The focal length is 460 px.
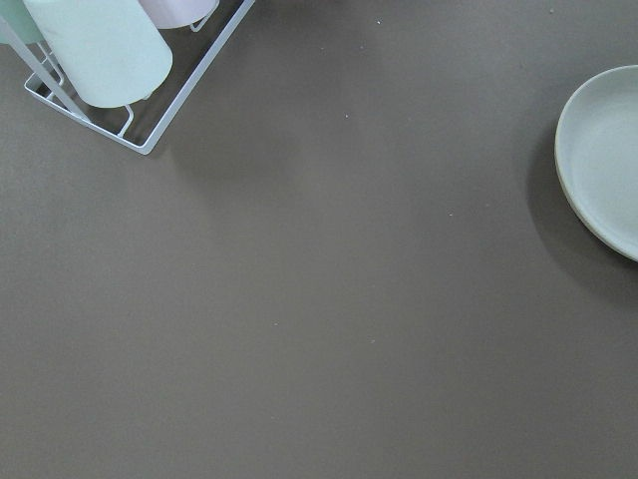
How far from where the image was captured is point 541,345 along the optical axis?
38.5 cm

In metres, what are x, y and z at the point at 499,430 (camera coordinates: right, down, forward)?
(0.143, 0.149, 0.366)

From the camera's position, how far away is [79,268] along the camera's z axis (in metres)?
0.39

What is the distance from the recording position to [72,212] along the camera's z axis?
403mm

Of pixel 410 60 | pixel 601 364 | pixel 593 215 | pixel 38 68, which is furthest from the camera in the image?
pixel 410 60

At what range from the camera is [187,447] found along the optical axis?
35.6 cm

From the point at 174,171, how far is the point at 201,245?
7.5 centimetres

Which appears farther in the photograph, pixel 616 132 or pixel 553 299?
pixel 616 132

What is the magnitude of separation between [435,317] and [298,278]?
11.9 cm

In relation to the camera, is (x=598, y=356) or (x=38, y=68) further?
(x=598, y=356)

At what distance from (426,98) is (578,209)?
0.17 metres

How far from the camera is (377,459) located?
35.8cm

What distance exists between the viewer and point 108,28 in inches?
11.62

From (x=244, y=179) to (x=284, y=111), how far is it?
0.08m

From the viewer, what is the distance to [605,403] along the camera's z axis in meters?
0.37

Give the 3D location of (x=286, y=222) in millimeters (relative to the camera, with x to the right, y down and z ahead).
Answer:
(-29, -18, 406)

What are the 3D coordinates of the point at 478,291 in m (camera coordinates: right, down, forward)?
(0.135, 0.042, 0.395)

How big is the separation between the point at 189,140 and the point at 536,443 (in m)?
0.39

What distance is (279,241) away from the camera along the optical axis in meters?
0.40

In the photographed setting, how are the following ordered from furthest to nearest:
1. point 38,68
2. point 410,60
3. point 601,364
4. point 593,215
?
point 410,60
point 593,215
point 601,364
point 38,68

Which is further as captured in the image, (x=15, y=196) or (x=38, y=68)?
(x=15, y=196)

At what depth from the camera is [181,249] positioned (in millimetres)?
397

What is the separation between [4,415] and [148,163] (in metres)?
0.23
